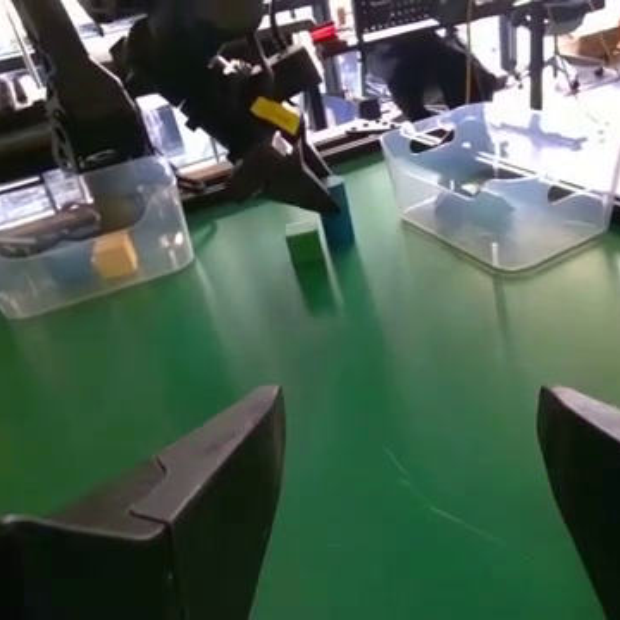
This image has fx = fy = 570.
(1) Which side of the fingers is the small green block at <305, 245> on, and how far over?
(A) 2.7 inches to the left (B) 2.7 inches to the right
Solution: A
(2) How far forward is the small green block at <305, 245>, measured from the fingertips along where the gripper points?
(A) 16.5 inches (B) 7.6 inches (C) 3.5 inches
Solution: A
